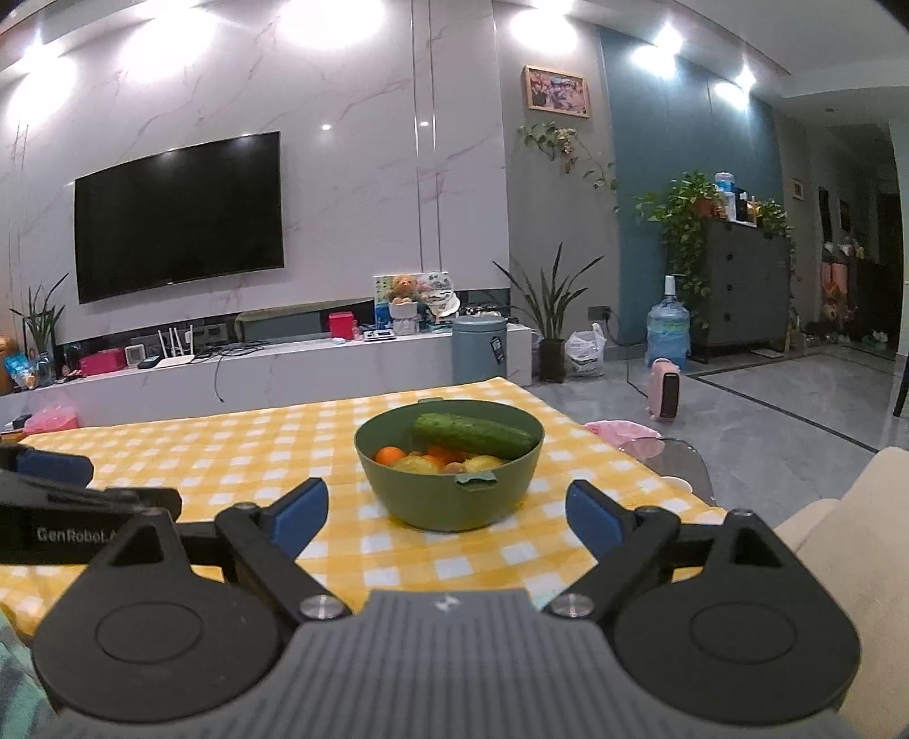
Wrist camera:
Prompt: Estimate the green bowl at (x=465, y=501)'s real width, not how big it looks in the image.
Response: 155 millimetres

Prompt: Find the distance between the green bowl at (x=465, y=501) and the camera.
Response: 349 millimetres

Prompt: 15 millimetres wide hole, the cucumber at (x=455, y=432) pass or not
Response: no

